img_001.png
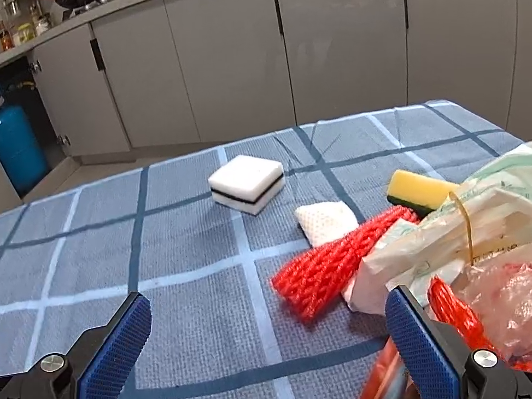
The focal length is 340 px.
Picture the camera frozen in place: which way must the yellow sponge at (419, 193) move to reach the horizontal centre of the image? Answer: Left.
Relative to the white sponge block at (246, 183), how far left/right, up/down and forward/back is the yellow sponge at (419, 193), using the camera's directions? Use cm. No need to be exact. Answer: Right: 14 centimeters / down: 1 centimeter / back: 6 centimeters.
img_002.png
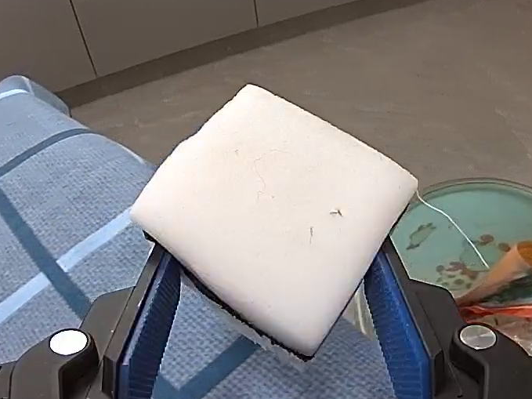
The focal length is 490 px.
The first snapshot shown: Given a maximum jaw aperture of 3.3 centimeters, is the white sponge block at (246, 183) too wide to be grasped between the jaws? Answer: Yep.
